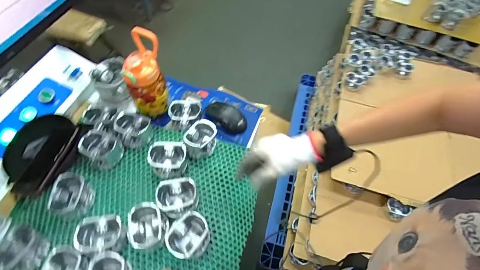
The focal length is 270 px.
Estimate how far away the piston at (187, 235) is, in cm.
48.7
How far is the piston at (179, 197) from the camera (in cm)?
52.4
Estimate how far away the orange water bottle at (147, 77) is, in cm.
60.1
